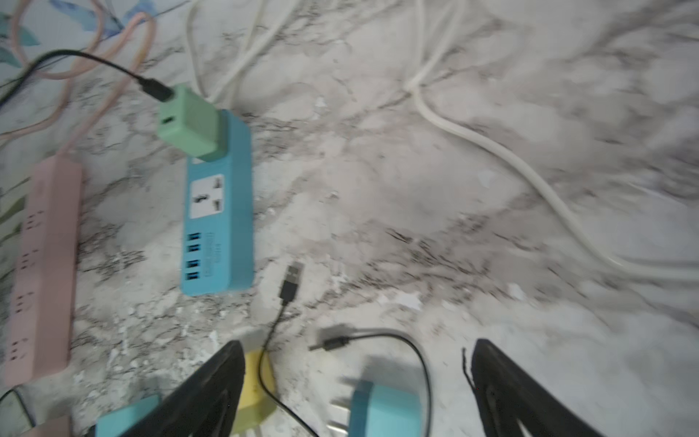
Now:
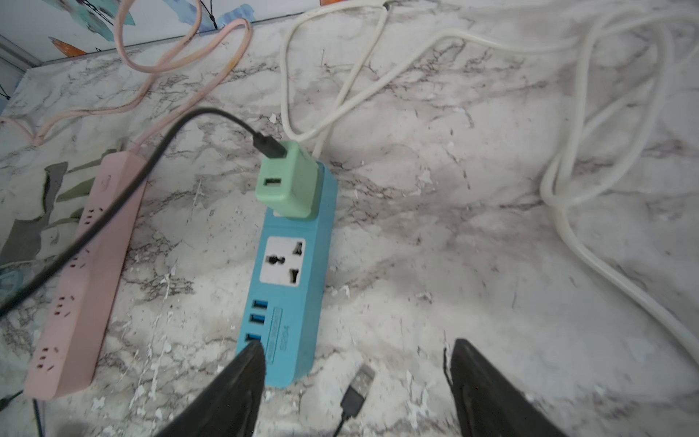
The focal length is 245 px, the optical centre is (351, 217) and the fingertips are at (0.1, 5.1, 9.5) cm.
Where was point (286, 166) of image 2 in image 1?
[177, 105]
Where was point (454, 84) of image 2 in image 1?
[332, 21]
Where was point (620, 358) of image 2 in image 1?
[473, 189]
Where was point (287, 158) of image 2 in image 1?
[177, 98]
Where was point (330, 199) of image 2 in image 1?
[243, 141]
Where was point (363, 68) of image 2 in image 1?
[257, 28]
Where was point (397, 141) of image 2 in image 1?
[293, 80]
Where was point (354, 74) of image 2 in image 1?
[249, 34]
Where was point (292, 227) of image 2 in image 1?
[210, 168]
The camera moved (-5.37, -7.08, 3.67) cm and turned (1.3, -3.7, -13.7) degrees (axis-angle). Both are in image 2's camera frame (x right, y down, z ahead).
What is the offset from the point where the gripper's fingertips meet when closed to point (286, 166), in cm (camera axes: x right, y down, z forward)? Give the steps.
Match in image 1: (177, 105)
Lens distortion: small
With the camera's turn undone = (177, 105) rotated by (-1.3, 3.7, 13.7) degrees = (230, 82)
Shift in y = 82 - 166 = -84 px
Pixels from centre = 82 - 217 = -135 px
Depth = (focal length * move down - pixels from centre * move ahead) / shift = (245 * (-7.08) - (-135) * 3.67) / (-84) = (-1734.6 - (-495.45)) / (-84) = -1239.15 / (-84) = 14.8 cm
Right of the camera ~ -3.9 cm
Down from the camera ~ -2.8 cm
Offset = (right, down, depth) - fingertips = (-3.9, -2.8, 14.8) - (0.1, 5.1, 9.5) = (-4.0, -7.9, 5.3) cm
If I closed now, would that point be between the fingertips? no
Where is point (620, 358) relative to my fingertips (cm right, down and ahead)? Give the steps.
Match in image 1: (473, 189)
Lens distortion: small, but non-square pixels can throw off triangulation
Depth by eye ~ 14.7 cm
Right of the camera ~ 16.2 cm
Down from the camera ~ 8.0 cm
Offset = (right, down, depth) - fingertips = (16.2, 8.0, 14.7) - (0.1, 5.1, 9.5) = (16.1, 2.9, 5.2) cm
If I closed now, would that point be between the fingertips? no
